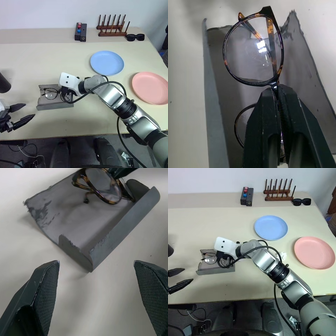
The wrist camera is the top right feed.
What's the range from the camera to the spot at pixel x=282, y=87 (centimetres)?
8.9
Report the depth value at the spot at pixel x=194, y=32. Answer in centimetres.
18.7
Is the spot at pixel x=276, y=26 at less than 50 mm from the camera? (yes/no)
no
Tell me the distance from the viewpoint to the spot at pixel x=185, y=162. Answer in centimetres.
12.6
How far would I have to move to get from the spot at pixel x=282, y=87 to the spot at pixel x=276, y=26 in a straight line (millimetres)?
54
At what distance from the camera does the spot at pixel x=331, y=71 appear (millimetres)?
170
